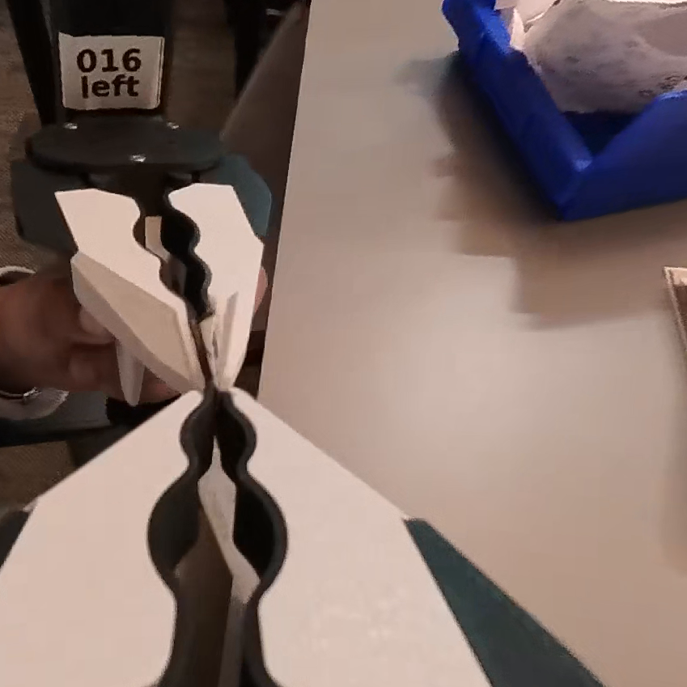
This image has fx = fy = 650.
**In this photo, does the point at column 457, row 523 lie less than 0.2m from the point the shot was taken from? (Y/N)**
N

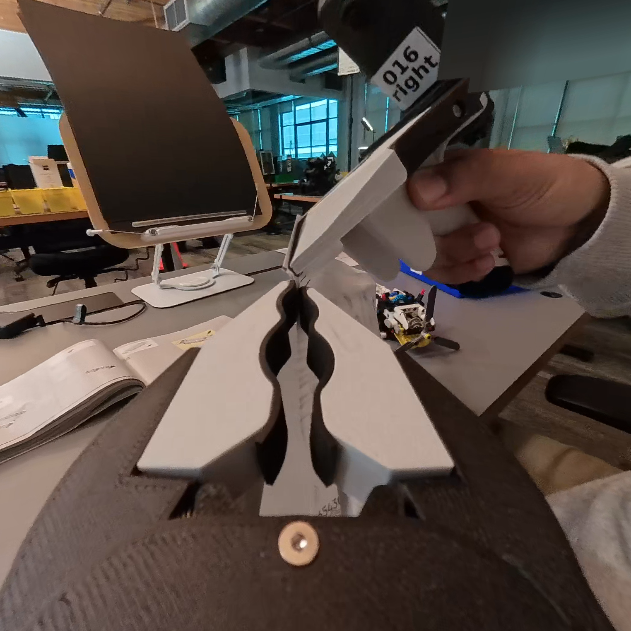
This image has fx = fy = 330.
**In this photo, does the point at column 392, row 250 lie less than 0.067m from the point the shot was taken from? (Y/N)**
N

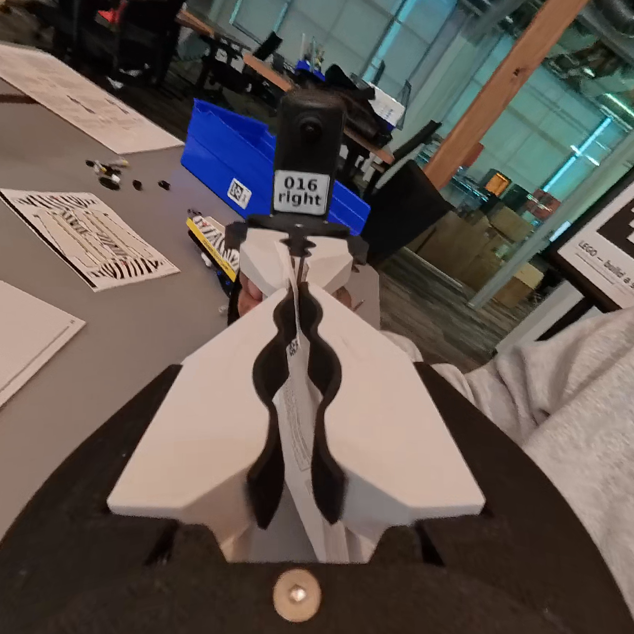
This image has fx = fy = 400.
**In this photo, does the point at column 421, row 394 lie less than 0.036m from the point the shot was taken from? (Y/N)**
N

